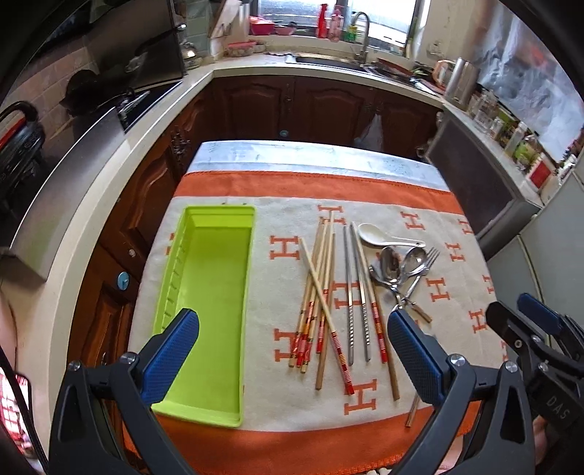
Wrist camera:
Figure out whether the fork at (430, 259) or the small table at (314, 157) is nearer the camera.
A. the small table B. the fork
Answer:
B.
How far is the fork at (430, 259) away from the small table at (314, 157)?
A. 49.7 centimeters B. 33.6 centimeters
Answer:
B.
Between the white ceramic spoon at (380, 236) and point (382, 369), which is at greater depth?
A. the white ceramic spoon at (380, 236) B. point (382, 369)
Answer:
A.
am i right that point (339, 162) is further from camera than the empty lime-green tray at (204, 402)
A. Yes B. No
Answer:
A.
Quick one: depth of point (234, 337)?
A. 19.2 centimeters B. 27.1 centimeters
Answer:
B.
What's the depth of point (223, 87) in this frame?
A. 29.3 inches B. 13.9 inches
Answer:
A.
